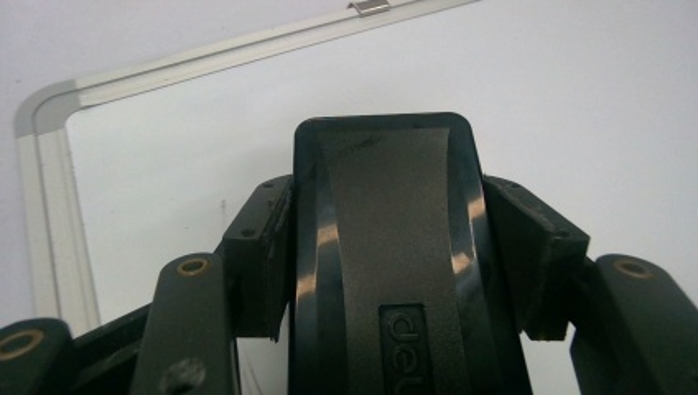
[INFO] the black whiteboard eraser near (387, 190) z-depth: 8.4 centimetres
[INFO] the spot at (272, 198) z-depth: 8.5 centimetres
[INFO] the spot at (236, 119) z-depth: 15.9 centimetres
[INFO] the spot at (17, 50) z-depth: 17.9 centimetres
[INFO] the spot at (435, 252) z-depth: 7.7 centimetres
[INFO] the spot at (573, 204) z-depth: 15.3 centimetres
